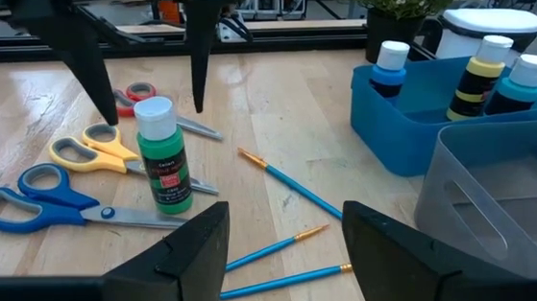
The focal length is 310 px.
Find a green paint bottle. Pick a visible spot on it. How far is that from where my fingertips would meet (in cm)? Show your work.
Where the fingertips would meet: pixel (285, 214), depth ~ 10.9 cm
Green paint bottle: pixel (160, 134), depth ~ 22.0 cm
Ahead = object depth - fingertip depth = 22.0 - 10.9 = 11.1 cm
Right of the fingertips ~ -7.7 cm
Down from the fingertips ~ -3.7 cm
Straight-line distance = sqrt(ahead**2 + right**2 + down**2) = sqrt(11.1**2 + (-7.7)**2 + (-3.7)**2) = 14.0 cm
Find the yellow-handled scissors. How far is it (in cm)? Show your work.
Pixel: (107, 154)
Edge pixels: (50, 146), (129, 149)
Size in the image = sqrt((129 - 50)**2 + (149 - 146)**2) = 79 px
True size ~ 8.7 cm
Distance from the camera = focal length * true size / size in the image = 310 * 8.7 / 79 = 34.1 cm
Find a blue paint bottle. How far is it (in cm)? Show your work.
Pixel: (386, 80)
Edge pixels: (374, 65), (404, 75)
Size in the image = sqrt((404 - 374)**2 + (75 - 65)**2) = 32 px
True size ~ 3.1 cm
Distance from the camera = focal length * true size / size in the image = 310 * 3.1 / 32 = 30.0 cm
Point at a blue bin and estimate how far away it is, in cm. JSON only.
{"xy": [398, 129], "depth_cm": 28.2}
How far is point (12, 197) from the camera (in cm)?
26.8
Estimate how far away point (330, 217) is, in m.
0.269
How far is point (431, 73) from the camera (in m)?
0.374
